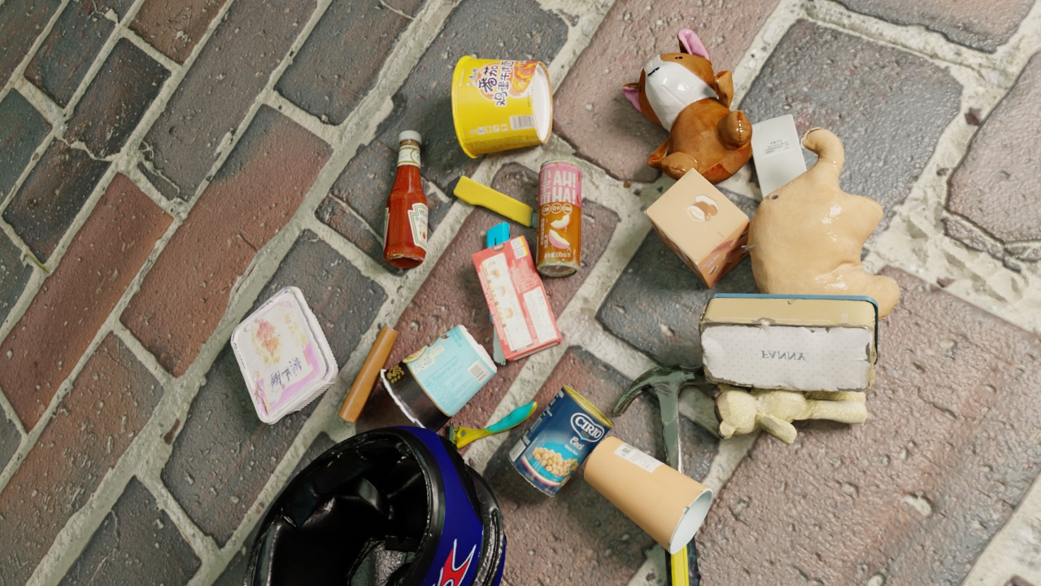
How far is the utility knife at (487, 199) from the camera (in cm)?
104.8
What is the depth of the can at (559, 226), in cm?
97.5
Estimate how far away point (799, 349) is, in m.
0.734
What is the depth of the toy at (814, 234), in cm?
79.7
